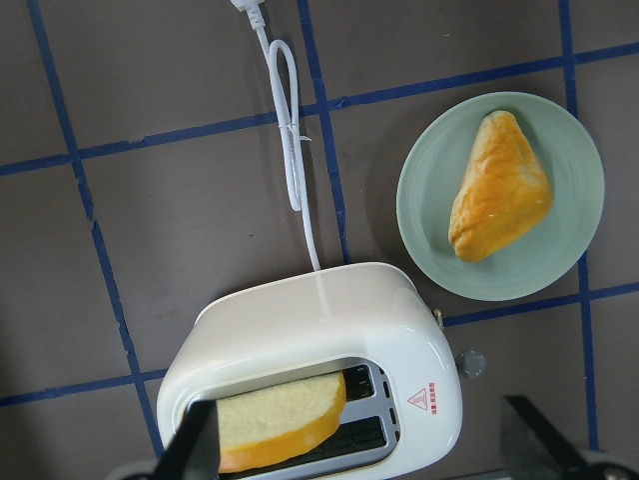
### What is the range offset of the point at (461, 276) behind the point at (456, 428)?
13.2 centimetres.

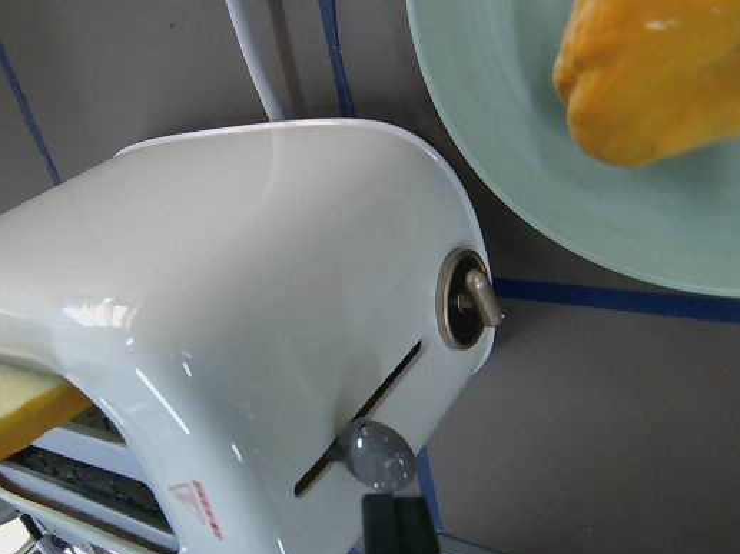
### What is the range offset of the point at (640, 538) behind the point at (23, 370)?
11.2 centimetres.

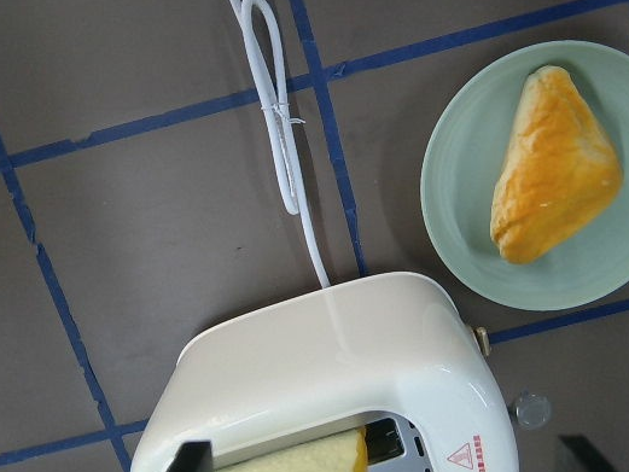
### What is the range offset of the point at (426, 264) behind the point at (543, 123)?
6.9 centimetres.

